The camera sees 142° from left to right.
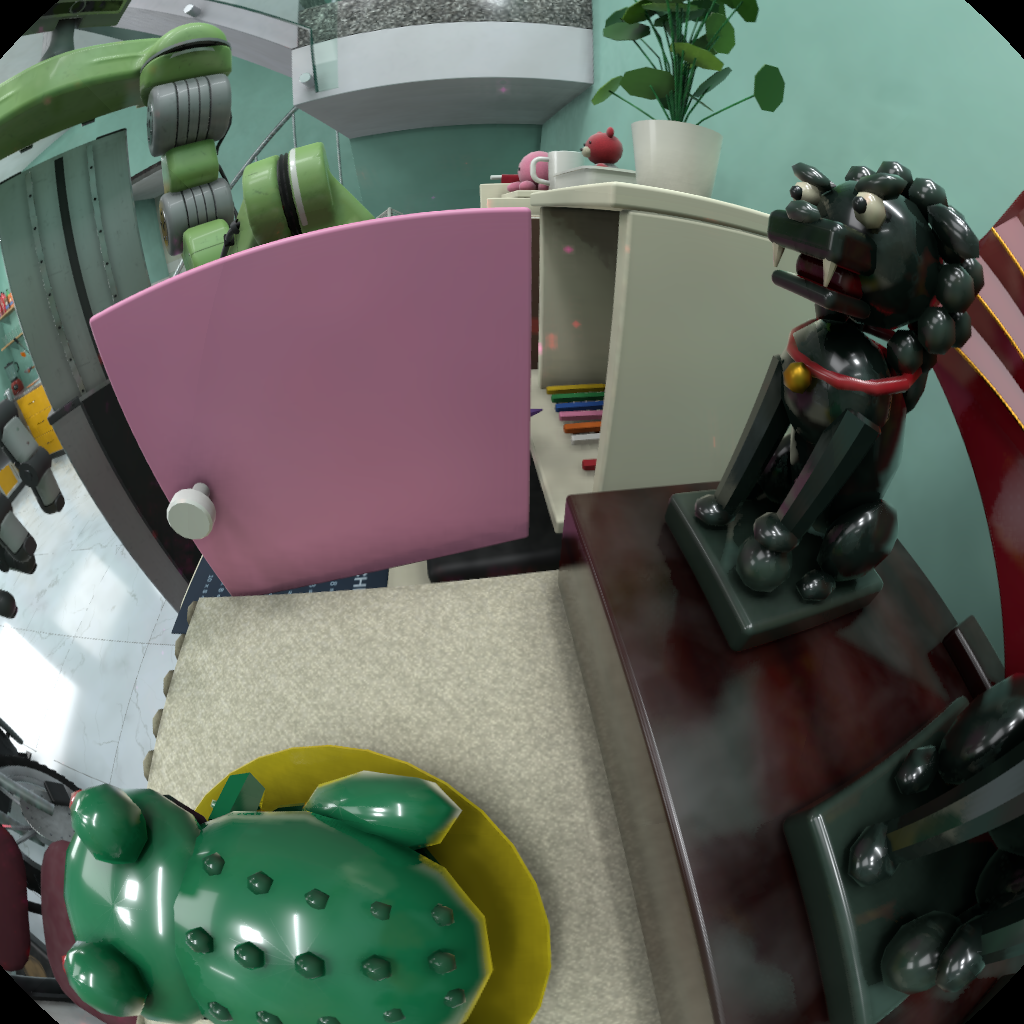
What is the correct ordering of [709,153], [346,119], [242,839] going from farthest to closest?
1. [346,119]
2. [709,153]
3. [242,839]

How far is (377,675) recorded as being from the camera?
0.222 meters

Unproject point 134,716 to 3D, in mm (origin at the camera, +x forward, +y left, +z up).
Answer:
(887, 1334, -723)

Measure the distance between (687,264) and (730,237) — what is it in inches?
1.36

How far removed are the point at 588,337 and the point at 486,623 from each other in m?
0.343

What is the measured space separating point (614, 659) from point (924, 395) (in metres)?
0.366

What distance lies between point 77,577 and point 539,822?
264.3cm

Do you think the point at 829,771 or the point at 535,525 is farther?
the point at 535,525

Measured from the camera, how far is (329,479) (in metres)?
0.229

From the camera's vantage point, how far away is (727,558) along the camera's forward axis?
0.523 feet

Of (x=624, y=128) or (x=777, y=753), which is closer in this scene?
(x=777, y=753)

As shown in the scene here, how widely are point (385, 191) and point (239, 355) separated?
74.14 inches

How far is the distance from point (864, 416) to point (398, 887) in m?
0.198

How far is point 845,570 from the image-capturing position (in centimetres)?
13.0

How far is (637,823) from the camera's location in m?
0.129

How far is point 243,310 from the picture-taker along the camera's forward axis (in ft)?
0.498

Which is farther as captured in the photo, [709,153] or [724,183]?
[724,183]

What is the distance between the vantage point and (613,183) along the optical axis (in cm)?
15.7

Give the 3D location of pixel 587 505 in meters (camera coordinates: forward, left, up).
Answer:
(0.215, -0.040, 0.003)

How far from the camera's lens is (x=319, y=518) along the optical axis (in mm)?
244

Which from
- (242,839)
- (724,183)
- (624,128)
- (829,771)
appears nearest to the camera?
(242,839)

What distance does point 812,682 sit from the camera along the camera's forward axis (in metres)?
0.130

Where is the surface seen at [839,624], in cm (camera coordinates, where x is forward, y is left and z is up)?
(14.9, -15.7, -5.4)
